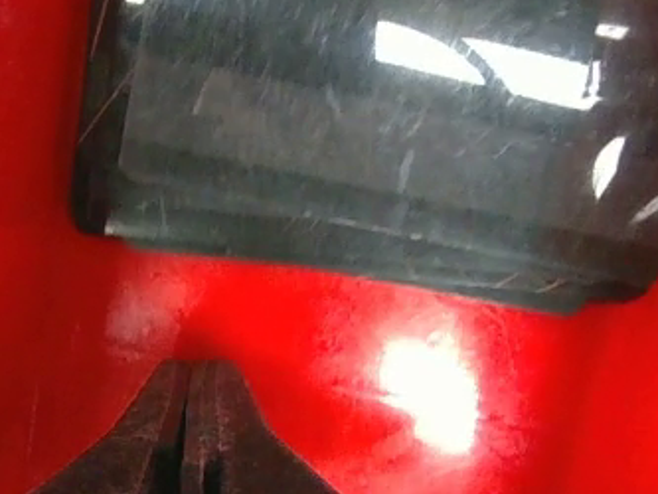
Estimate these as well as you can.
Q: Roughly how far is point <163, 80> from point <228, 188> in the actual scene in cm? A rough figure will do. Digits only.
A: 2
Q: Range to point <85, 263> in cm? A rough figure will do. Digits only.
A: 14
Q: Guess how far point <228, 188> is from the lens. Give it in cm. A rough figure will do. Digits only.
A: 13
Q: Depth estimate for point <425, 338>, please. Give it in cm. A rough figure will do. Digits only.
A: 15
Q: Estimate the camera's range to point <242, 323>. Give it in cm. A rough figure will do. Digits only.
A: 15
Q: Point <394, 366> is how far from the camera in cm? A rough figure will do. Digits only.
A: 15
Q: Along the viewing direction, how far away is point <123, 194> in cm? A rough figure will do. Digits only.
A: 13
